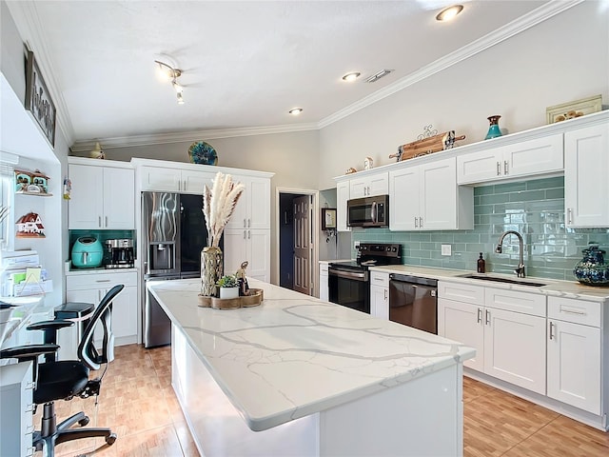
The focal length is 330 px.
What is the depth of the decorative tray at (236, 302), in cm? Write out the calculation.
Edges: (198, 304), (263, 296)
Physical span ≈ 36.0 cm
Span in the image = √((263 - 198)² + (304 - 296)²) = 65 px
Distance from the camera = focal length × physical span / span in the image = 330 × 36.0 / 65 = 182.8 cm
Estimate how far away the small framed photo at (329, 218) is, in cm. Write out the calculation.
Edges: (328, 208), (328, 230)
Physical span ≈ 38.6 cm
Span in the image = 230 - 208 = 22 px
Distance from the camera = focal length × physical span / span in the image = 330 × 38.6 / 22 = 579.0 cm
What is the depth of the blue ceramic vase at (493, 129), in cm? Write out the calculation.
Edges: (493, 115), (493, 138)
Physical span ≈ 21.1 cm
Span in the image = 138 - 115 = 23 px
Distance from the camera = focal length × physical span / span in the image = 330 × 21.1 / 23 = 302.7 cm
